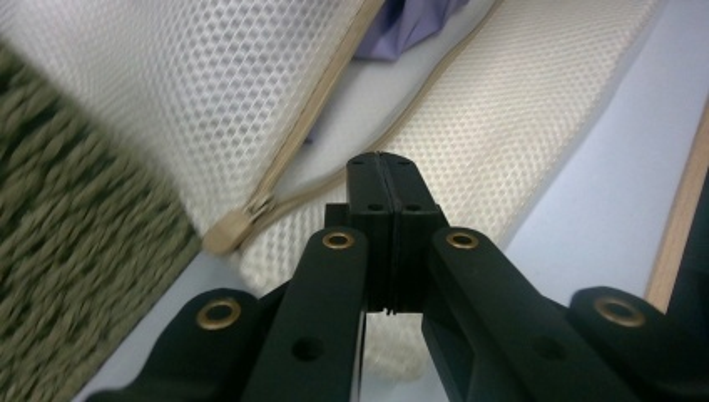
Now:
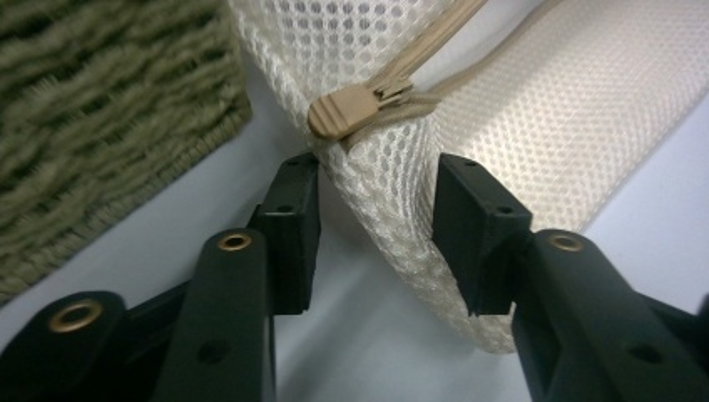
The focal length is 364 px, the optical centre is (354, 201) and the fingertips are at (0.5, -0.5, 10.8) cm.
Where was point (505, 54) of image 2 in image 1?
[411, 117]
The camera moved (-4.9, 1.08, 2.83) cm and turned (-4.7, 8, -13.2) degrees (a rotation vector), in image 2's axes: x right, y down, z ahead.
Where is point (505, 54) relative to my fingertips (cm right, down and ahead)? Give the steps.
Same point in image 1: (411, 117)
Lens distortion: small
Without the rotation = (411, 117) rotated by (4.7, -8, 13.2) degrees = (382, 96)
Parallax in x = 382 - 505 = -123 px
Pixels from centre = 382 - 354 = 28 px
Depth = (focal length × move right - pixels from centre × move ahead) / parallax = (364 × (-4.9) - 28 × 2.83) / (-123) = (-1783.6 - 79.24) / (-123) = -1862.84 / (-123) = 15.1 cm
Right of the camera = (x - centre x) × depth / focal length = (505 - 354) × 15.1 / 364 = 6.3 cm
Down from the camera = (y - centre y) × depth / focal length = (54 - 201) × 15.1 / 364 = -6.1 cm
Offset = (right, down, depth) - fingertips = (6.3, -6.1, 15.1) - (0.5, -0.5, 10.8) = (5.8, -5.6, 4.3) cm
Would closing now pinch that exact spot? no
